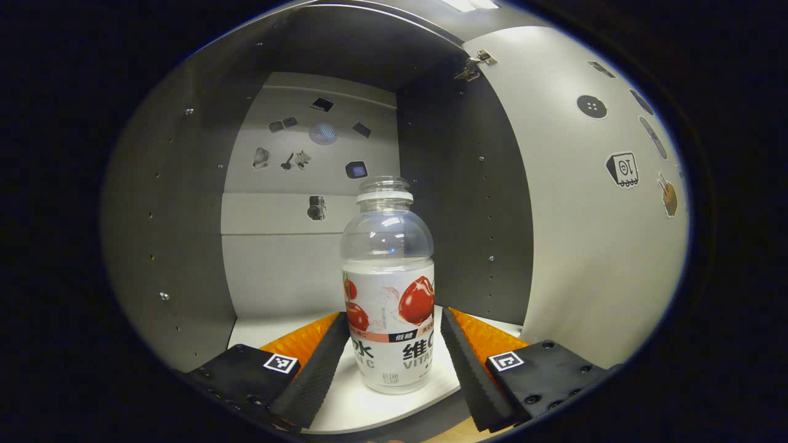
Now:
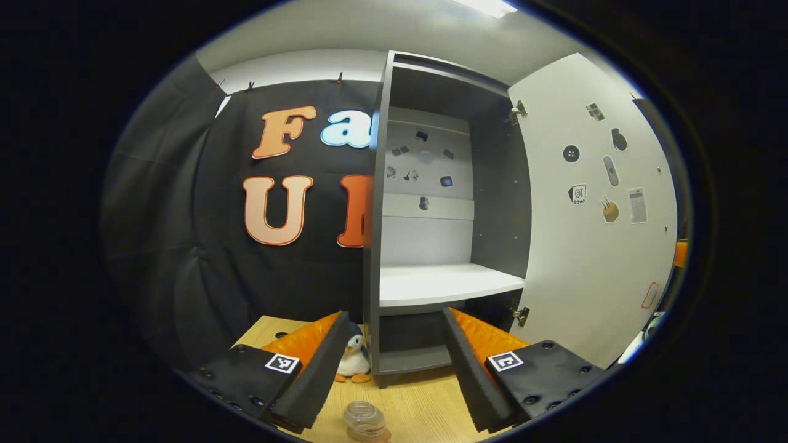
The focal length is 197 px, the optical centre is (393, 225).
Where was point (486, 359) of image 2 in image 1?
on the gripper
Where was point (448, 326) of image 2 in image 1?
on the gripper
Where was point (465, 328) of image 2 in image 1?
on the gripper
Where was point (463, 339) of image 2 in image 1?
on the gripper
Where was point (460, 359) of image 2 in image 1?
on the gripper
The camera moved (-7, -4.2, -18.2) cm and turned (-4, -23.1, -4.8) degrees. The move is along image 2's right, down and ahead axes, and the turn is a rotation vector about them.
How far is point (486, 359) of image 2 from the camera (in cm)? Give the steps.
In image 1: it moves with the camera, so can't triangulate
Estimated depth ~ 6.8 cm
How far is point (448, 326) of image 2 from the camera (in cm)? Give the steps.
In image 1: it moves with the camera, so can't triangulate
Estimated depth ~ 12.0 cm
